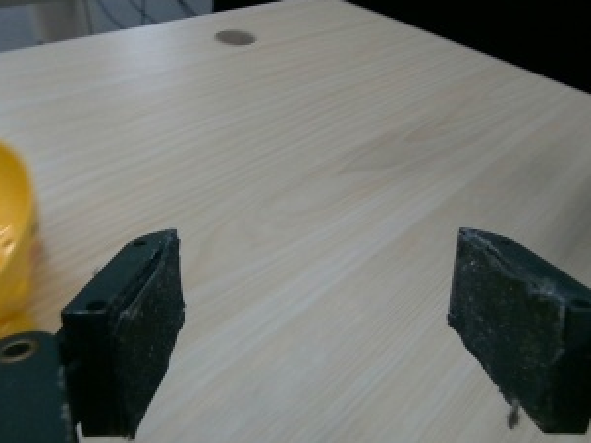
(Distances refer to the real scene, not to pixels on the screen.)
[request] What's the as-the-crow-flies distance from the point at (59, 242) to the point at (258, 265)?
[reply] 11.6 cm
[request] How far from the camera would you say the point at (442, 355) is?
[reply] 21.9 cm
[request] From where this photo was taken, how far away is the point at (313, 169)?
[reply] 32.6 cm
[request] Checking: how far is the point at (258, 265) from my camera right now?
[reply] 24.9 cm
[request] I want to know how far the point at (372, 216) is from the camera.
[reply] 29.3 cm
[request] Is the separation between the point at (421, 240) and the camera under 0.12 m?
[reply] no
